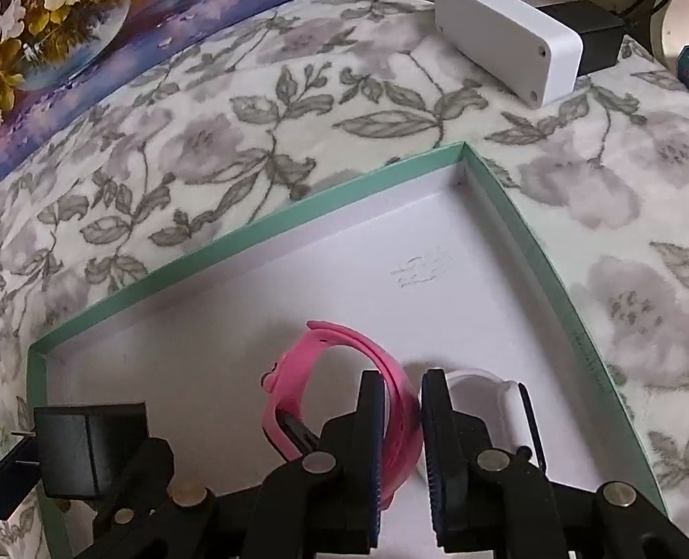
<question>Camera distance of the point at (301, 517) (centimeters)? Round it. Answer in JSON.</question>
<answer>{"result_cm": 6}</answer>
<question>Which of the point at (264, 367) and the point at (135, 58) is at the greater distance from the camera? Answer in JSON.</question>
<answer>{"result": "point at (135, 58)"}</answer>
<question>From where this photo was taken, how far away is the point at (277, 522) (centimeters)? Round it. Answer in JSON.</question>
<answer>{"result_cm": 6}</answer>
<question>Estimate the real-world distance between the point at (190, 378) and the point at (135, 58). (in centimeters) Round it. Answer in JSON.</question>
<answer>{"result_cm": 34}</answer>
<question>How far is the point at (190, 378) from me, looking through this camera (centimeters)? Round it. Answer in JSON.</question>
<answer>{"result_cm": 20}</answer>
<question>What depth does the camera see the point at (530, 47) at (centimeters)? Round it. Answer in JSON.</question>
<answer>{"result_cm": 19}</answer>
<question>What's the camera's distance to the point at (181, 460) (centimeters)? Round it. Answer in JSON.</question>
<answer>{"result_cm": 18}</answer>
